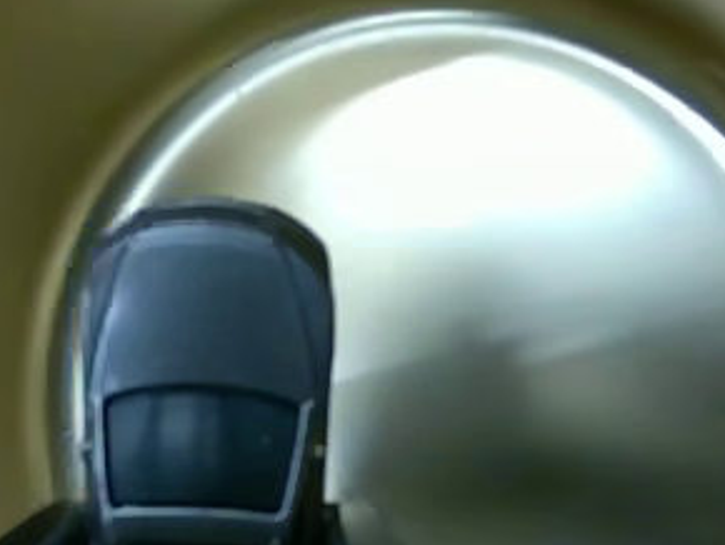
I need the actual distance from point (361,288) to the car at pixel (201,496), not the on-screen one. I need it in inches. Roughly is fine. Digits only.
2
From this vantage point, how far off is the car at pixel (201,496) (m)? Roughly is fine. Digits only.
0.10
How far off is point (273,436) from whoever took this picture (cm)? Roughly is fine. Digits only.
10
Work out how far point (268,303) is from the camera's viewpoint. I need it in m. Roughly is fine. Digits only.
0.10
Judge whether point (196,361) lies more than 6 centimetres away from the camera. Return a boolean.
true
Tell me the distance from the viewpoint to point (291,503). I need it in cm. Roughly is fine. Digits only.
10
